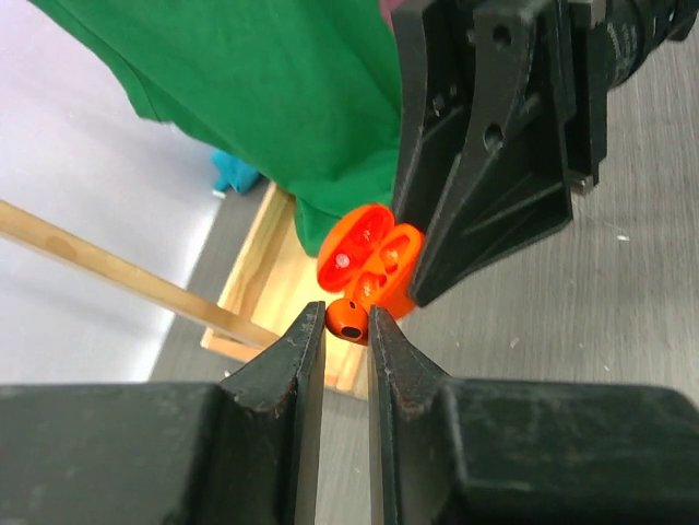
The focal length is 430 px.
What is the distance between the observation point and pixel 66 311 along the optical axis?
58.4 centimetres

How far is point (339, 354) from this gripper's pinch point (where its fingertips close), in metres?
0.31

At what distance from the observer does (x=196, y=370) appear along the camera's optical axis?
0.58 meters

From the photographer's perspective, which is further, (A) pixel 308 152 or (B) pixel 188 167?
(B) pixel 188 167

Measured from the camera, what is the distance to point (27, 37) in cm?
56.0

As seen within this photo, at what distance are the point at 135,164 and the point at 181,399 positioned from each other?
0.73 m

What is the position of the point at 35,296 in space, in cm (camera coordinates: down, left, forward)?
(4.3, 41.3, 55.6)

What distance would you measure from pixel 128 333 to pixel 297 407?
0.67m

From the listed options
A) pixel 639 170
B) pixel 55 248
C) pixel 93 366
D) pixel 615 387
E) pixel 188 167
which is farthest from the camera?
pixel 188 167

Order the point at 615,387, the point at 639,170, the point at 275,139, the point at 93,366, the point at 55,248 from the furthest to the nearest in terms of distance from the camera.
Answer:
the point at 93,366 → the point at 275,139 → the point at 639,170 → the point at 55,248 → the point at 615,387

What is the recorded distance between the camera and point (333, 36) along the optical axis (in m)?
0.38

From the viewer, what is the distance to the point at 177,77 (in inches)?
17.09

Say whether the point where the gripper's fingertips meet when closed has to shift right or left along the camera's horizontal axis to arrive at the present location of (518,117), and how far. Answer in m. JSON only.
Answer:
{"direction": "right", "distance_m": 0.062}

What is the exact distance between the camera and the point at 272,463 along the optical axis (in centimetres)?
5.6

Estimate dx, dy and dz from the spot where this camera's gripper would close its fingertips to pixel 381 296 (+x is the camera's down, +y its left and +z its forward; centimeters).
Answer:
(-0.3, -1.6, 3.7)

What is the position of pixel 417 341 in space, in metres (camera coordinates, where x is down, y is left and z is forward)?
(0.075, -0.066, 0.415)

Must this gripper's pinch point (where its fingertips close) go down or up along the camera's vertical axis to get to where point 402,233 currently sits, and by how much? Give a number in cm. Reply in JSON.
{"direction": "up", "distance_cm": 3.1}

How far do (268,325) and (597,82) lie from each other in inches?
17.66

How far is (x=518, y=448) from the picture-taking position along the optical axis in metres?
0.03

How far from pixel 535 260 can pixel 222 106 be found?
35.6cm

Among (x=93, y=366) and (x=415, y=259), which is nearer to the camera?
(x=415, y=259)

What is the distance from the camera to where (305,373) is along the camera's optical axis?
0.281 ft

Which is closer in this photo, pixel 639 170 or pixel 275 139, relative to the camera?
pixel 639 170

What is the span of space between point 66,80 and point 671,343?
761 millimetres

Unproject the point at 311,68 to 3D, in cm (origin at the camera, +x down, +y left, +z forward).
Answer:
(-18.4, 3.6, 40.1)

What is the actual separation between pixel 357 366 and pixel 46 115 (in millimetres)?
547

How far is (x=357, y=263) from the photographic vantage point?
0.651 ft
